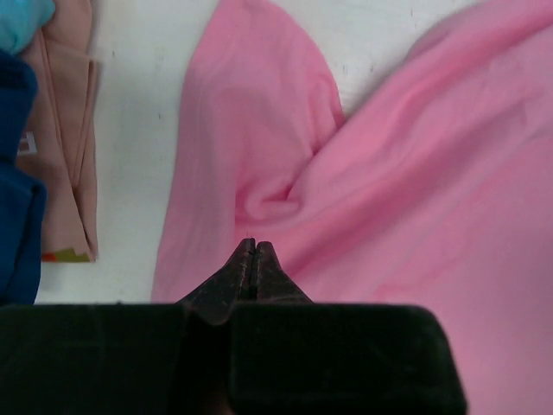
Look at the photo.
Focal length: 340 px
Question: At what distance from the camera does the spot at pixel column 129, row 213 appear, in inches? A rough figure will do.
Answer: 10 in, roughly.

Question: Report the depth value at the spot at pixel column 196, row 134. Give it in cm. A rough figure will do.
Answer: Close to 23 cm.

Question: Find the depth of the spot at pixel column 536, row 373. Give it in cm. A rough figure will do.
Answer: It's 27 cm away.

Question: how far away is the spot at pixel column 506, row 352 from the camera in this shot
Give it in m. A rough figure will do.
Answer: 0.26 m, roughly.

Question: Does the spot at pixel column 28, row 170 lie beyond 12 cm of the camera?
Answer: yes

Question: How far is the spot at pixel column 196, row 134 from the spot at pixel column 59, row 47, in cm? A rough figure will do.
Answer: 9 cm or so.

